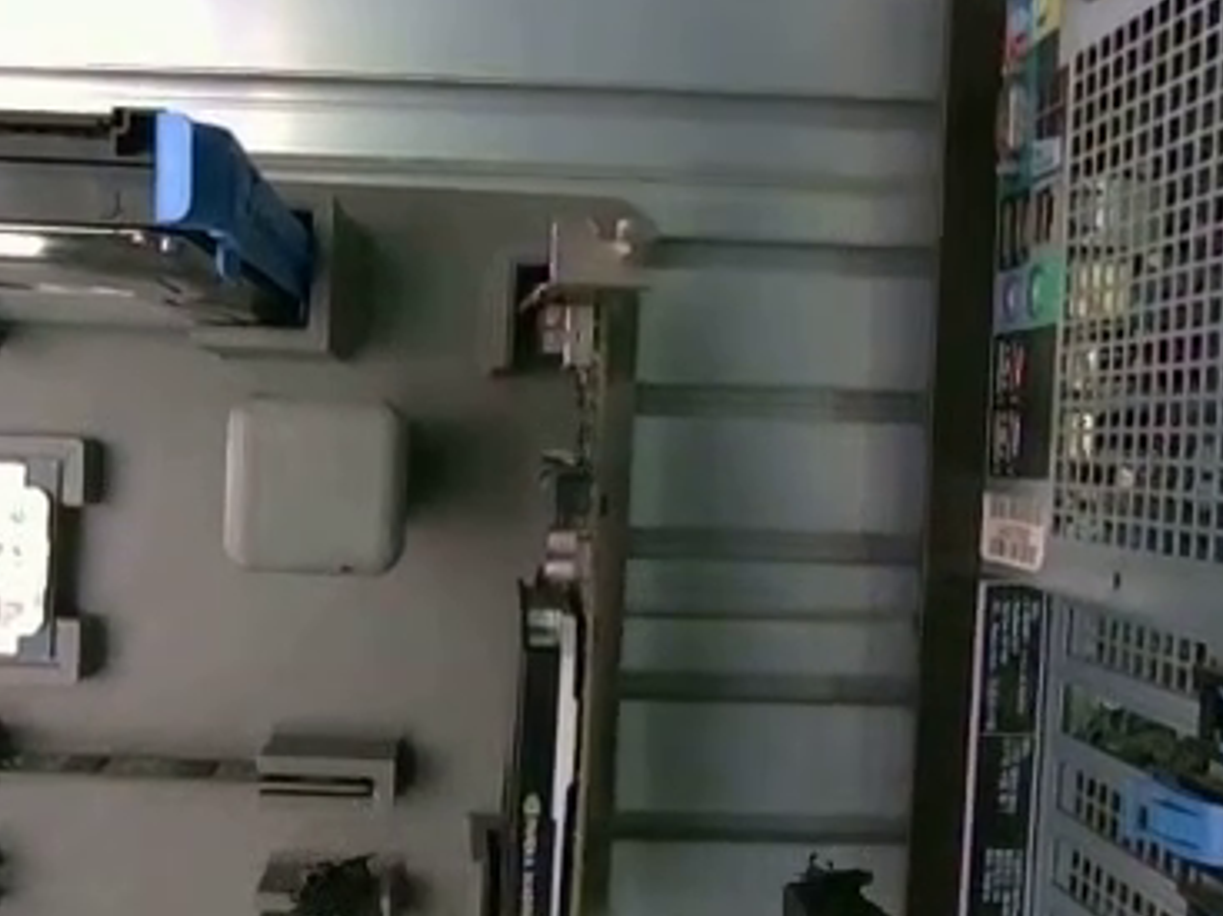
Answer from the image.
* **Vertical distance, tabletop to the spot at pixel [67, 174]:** 15.5 centimetres
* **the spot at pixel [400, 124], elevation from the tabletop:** 0.0 centimetres
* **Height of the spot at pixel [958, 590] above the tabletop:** 1.6 centimetres
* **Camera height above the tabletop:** 35.9 centimetres
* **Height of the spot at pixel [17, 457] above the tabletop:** 1.9 centimetres
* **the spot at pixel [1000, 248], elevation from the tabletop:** 1.9 centimetres
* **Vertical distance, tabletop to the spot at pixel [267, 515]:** 14.6 centimetres
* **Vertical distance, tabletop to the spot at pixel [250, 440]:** 14.6 centimetres
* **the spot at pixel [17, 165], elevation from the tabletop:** 15.5 centimetres
